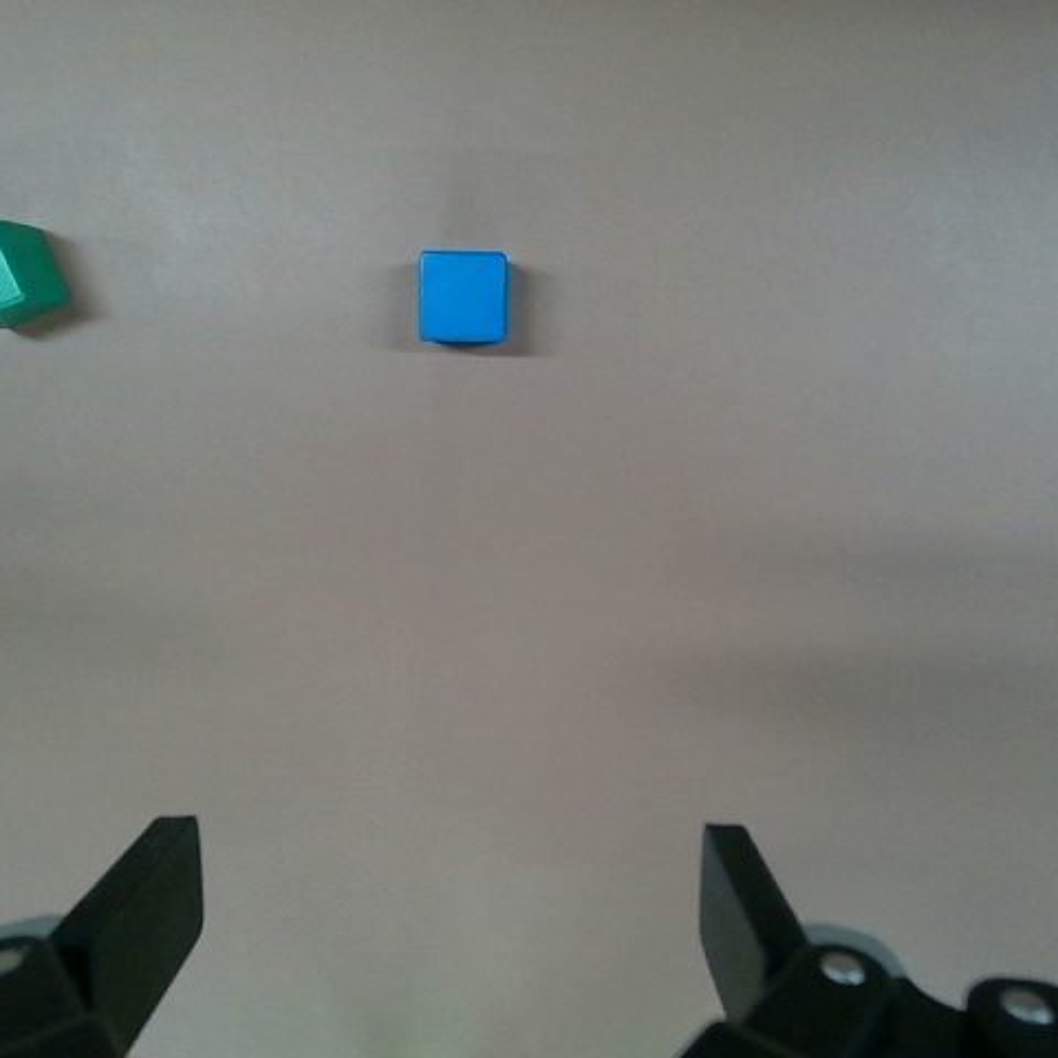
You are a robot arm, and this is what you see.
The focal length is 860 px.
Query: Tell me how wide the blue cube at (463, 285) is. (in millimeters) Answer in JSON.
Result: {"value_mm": 49}
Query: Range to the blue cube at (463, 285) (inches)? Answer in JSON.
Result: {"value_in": 18.8}
